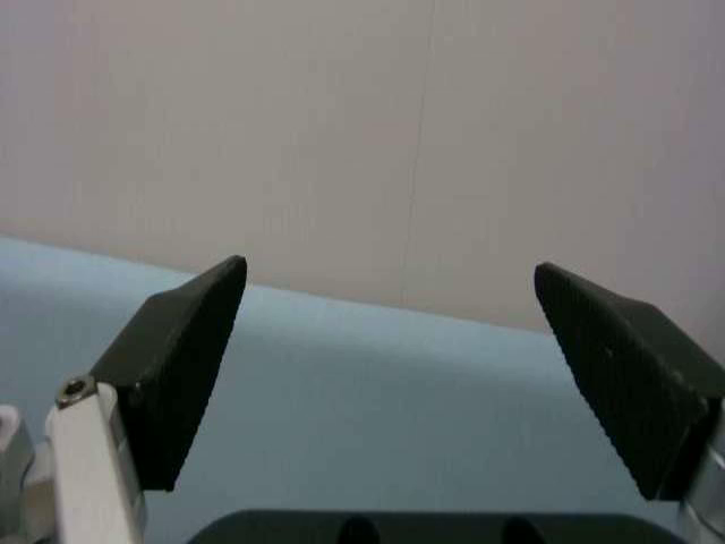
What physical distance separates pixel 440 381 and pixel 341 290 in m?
0.214

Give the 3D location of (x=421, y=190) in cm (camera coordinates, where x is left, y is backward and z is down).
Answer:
(-10.7, -62.3, -10.7)

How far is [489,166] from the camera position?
0.606 metres

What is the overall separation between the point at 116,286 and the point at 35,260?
158mm

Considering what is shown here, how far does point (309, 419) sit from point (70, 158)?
533 mm

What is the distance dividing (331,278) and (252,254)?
5.81 inches

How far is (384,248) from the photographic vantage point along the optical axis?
0.648 m

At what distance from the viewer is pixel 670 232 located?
0.595 meters

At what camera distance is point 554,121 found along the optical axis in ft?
1.918

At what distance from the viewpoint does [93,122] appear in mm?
617

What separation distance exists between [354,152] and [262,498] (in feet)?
1.492

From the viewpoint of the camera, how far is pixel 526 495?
573 mm

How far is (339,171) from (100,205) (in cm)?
42.7

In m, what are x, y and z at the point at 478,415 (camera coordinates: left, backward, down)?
(-0.183, -0.562, 0.161)

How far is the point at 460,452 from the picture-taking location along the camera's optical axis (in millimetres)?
569

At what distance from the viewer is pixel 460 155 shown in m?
0.607

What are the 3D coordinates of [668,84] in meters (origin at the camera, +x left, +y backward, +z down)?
(-0.478, -0.560, -0.220)

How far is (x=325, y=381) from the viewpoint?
570 millimetres
